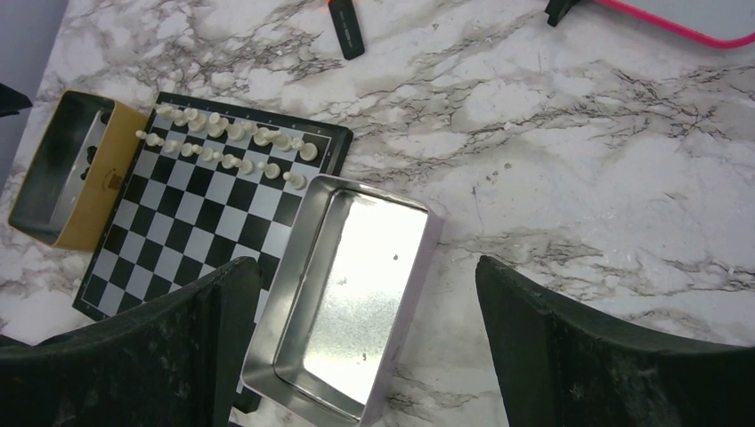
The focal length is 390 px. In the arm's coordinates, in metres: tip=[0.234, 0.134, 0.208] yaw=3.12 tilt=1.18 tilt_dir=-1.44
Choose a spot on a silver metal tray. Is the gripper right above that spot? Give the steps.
Silver metal tray: at (331, 331)
Where the gripper would land: (454, 298)
Offset right in the image ≈ -0.112 m
Offset up in the image ≈ -0.026 m
Image right, in the arm's axes = (cos(yaw), sin(yaw)) = (cos(3.12), sin(3.12)) = (-1.000, 0.022)
Image up, in the arm's axes = (-sin(yaw), cos(yaw)) = (-0.022, -1.000)
Move = offset right · image right + offset up · image up = -0.112 · (-1.000, 0.022) + (-0.026) · (-0.022, -1.000) = (0.113, 0.024) m
New position = tip + move = (0.234, 0.134) + (0.113, 0.024) = (0.347, 0.158) m
Length of the move = √(0.113² + 0.024²) = 0.116 m
Lined up (within 0.02 m)? 0.116 ≥ 0.02, so no
